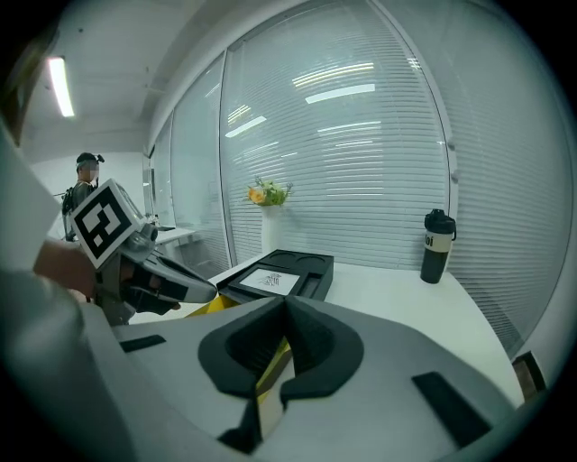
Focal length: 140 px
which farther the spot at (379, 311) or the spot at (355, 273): the spot at (355, 273)
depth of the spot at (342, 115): 40.6 centimeters
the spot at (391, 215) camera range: 40.4 centimeters
